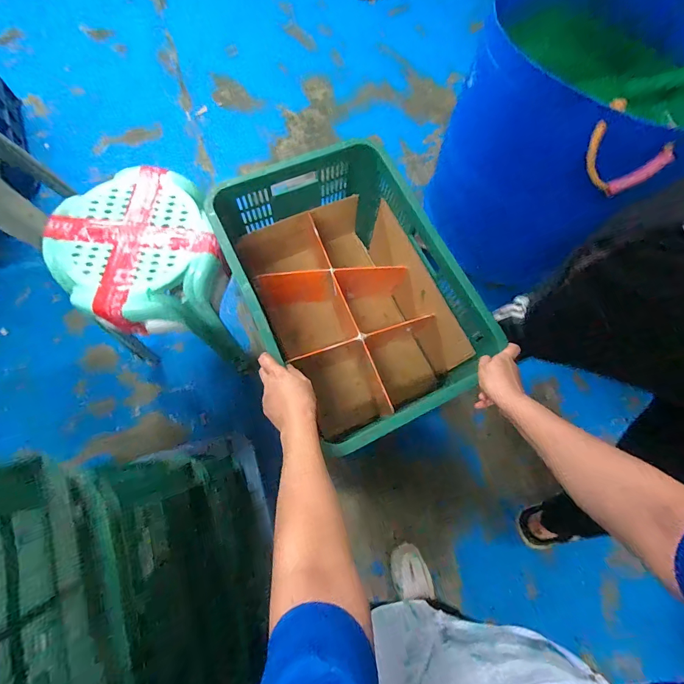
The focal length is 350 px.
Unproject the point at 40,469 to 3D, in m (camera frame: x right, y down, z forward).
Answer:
(-0.244, 0.103, 0.295)

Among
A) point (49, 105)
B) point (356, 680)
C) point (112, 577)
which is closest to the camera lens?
point (356, 680)

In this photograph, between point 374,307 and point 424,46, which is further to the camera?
point 424,46

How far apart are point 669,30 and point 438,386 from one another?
904 mm

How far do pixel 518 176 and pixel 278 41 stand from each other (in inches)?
52.64

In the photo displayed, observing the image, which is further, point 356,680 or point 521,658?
point 521,658

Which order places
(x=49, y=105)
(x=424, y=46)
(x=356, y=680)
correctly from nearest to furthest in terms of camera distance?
(x=356, y=680) → (x=49, y=105) → (x=424, y=46)

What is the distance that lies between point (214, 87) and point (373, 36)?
808 mm

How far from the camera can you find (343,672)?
21.8cm

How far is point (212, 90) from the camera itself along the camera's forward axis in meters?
1.406

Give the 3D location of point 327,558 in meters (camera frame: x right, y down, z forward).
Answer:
(-0.011, 0.188, 0.316)

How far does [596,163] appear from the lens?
25.80 inches

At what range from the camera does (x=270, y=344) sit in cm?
55.3

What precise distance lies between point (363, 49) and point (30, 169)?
142.1cm

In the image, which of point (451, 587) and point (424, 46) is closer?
point (451, 587)

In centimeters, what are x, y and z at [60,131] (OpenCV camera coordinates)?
(-106.9, -80.7, 133.5)

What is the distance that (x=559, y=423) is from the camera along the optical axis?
1.335 ft

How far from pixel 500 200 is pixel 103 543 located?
104.0cm

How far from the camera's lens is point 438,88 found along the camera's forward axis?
5.135 feet

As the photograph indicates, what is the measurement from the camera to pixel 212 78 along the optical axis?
1403 millimetres

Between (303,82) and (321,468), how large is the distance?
5.256ft

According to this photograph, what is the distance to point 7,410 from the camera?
1101 millimetres

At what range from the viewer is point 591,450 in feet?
1.226
